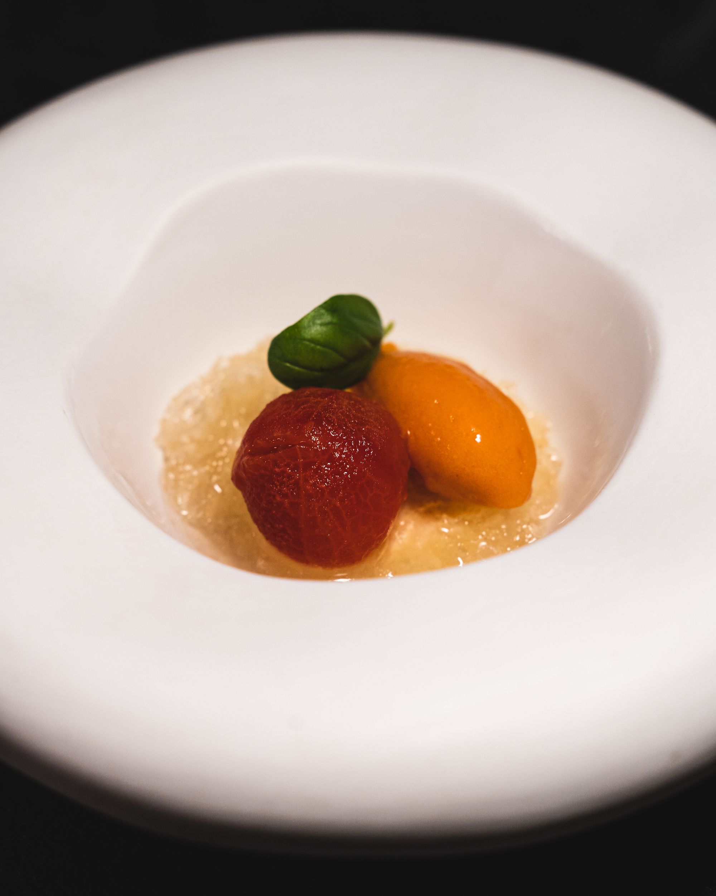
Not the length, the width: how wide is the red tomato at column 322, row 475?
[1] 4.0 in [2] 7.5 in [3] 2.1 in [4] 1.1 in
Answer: 4
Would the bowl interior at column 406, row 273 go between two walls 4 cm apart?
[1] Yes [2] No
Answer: 2
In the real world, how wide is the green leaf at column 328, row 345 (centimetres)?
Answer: 1.4 cm
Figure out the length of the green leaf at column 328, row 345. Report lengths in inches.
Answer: 0.8 in
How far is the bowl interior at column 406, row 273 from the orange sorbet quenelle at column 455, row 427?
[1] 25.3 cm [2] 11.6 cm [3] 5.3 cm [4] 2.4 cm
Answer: 3
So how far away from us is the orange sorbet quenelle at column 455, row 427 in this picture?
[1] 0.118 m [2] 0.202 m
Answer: 2
